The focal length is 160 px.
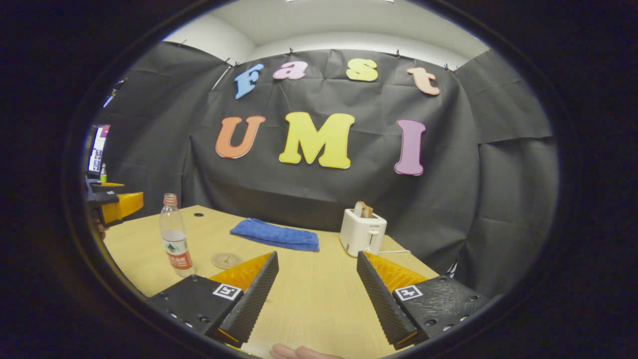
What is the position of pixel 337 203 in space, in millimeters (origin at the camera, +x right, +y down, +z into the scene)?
(77, 113, 731)

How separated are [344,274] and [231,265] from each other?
0.329 meters

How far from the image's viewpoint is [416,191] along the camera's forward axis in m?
0.644

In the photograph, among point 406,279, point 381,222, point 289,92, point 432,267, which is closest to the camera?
point 406,279

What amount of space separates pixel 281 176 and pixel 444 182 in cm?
80.0

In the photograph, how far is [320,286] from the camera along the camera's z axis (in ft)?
1.058

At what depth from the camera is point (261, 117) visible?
830 mm

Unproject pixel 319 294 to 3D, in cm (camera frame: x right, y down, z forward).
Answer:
(-0.2, 30.1, 28.7)

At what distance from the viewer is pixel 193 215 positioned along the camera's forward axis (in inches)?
25.15

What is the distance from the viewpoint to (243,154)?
0.805m

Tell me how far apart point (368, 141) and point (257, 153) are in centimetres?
57.0

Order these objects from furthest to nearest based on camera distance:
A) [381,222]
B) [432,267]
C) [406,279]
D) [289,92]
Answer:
[289,92] > [432,267] > [381,222] > [406,279]

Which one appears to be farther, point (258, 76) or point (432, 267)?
point (258, 76)

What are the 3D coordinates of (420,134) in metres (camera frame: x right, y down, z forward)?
(0.471, -0.253, 0.617)

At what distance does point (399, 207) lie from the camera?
682mm

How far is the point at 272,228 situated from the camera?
65.4cm

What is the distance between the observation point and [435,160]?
603mm

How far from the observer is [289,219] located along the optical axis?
2.544 feet

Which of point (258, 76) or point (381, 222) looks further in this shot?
point (258, 76)

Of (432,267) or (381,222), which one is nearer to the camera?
(381,222)

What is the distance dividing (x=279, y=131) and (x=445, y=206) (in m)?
0.959

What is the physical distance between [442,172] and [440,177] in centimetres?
2.9

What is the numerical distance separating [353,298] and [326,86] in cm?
109.0
